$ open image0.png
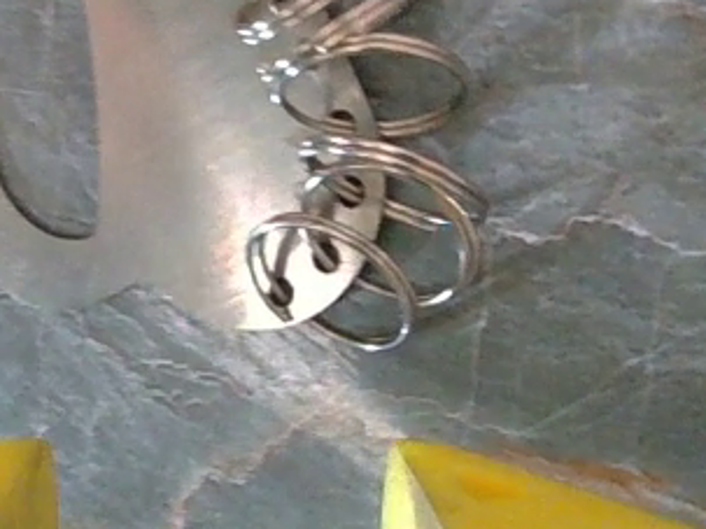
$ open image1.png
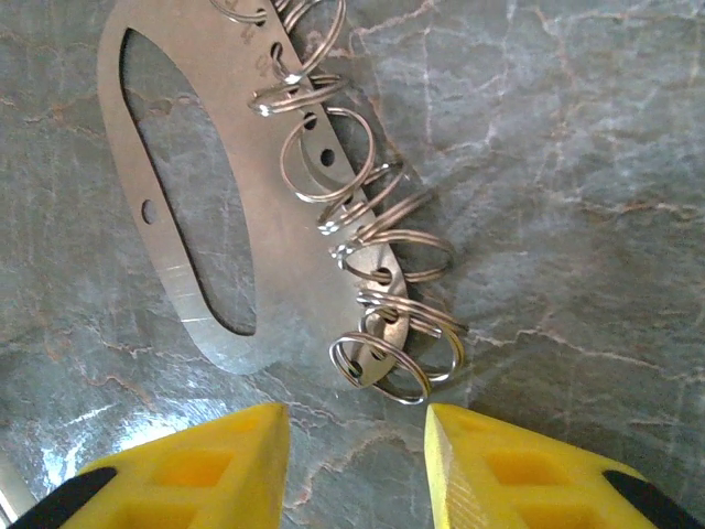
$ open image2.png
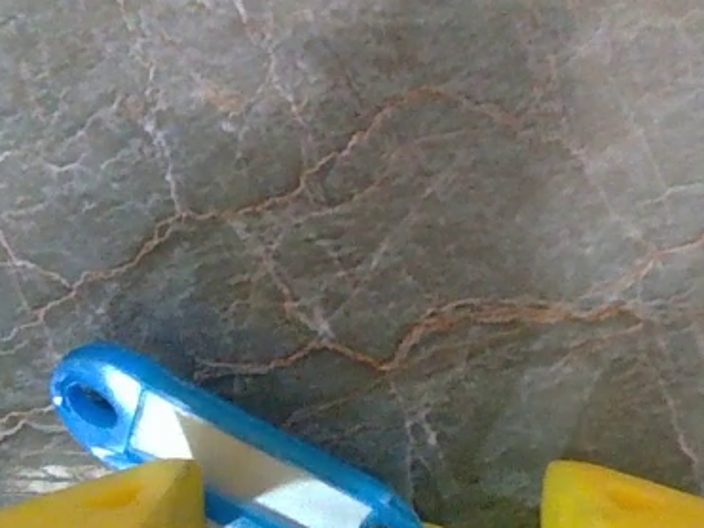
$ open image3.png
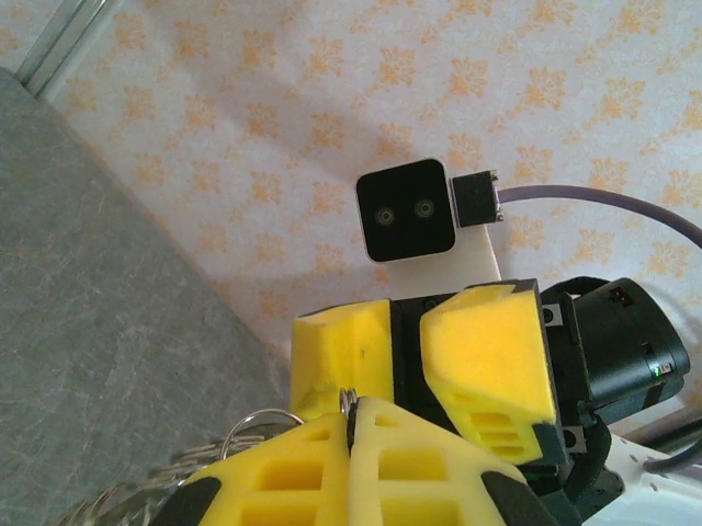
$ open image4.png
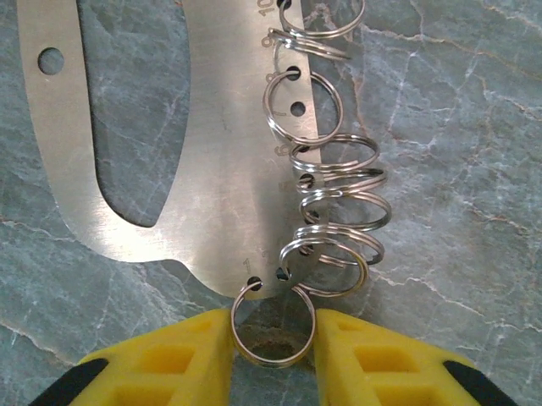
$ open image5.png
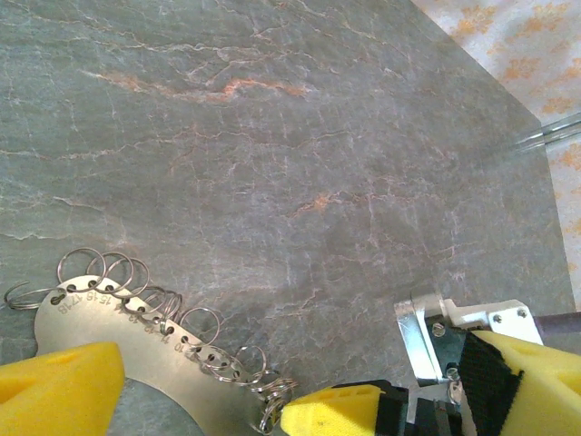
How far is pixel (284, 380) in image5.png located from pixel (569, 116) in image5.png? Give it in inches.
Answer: It comes to 30.1 in.
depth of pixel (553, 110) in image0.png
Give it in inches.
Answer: About 4.3 in from the camera.
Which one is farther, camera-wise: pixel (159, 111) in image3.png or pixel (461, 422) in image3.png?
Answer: That's pixel (159, 111) in image3.png.
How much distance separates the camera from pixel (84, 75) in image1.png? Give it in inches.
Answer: Its depth is about 6.0 in.
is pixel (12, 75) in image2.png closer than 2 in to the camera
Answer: No.
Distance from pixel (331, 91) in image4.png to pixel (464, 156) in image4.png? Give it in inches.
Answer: Approximately 1.6 in.
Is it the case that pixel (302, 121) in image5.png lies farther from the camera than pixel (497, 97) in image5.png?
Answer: No.
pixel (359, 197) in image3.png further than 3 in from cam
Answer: Yes.
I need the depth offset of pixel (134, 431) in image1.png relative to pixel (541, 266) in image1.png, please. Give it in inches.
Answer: 3.1 in.
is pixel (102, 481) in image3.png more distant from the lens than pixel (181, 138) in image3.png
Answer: No.
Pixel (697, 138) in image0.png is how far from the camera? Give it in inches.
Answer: Estimated at 4.1 in.
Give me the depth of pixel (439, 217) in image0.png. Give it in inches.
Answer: Somewhere near 4.6 in.
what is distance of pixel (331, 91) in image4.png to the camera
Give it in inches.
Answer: Its depth is about 3.7 in.
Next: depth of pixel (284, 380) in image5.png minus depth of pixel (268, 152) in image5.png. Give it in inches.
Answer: Close to -1.4 in.
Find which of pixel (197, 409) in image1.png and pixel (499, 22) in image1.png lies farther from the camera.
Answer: Pixel (197, 409) in image1.png is further away.
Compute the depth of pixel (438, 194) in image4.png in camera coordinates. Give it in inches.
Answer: Approximately 3.7 in.
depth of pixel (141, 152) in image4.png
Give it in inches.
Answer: Maybe 3.8 in.
